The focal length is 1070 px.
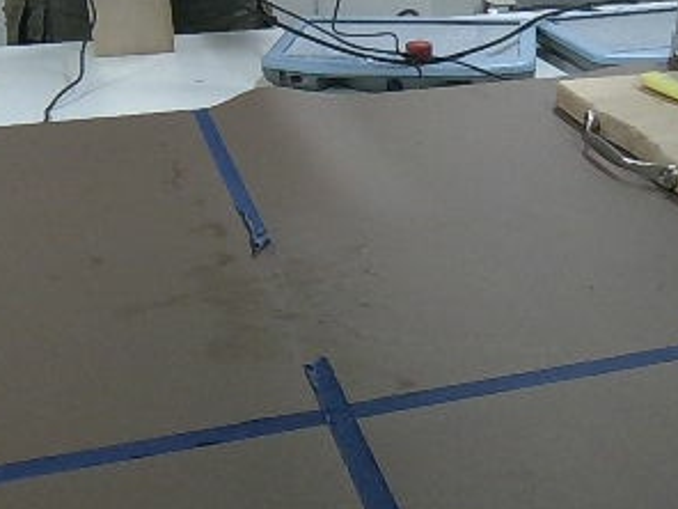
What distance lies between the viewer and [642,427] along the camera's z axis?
0.38m

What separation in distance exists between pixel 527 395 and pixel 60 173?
350 mm

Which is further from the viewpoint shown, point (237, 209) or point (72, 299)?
point (237, 209)

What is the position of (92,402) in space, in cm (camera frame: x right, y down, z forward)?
(-9.1, 5.5, 40.9)

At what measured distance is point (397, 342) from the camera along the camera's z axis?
439 mm

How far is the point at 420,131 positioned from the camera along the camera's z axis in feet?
2.28

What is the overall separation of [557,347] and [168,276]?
187 millimetres

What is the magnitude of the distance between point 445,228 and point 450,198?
0.04 meters

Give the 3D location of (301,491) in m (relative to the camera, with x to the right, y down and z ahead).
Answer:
(-0.012, 0.078, 0.352)

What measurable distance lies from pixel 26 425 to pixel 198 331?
8.5 cm

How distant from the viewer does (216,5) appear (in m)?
1.68

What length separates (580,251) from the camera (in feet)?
1.69

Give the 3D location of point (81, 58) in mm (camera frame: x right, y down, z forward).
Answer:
(-299, -229, 1288)

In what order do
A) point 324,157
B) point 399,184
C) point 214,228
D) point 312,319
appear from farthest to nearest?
point 324,157
point 399,184
point 214,228
point 312,319

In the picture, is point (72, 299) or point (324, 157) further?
point (324, 157)

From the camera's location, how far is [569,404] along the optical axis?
1.283 feet

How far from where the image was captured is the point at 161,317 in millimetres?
469

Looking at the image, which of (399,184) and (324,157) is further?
(324,157)

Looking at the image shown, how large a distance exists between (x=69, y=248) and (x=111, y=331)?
0.09 m

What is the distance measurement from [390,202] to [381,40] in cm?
68.1

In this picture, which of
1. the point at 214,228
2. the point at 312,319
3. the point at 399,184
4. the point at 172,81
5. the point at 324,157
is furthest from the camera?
the point at 172,81

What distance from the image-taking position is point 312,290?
1.596 feet

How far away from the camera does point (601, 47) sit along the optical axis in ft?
3.90
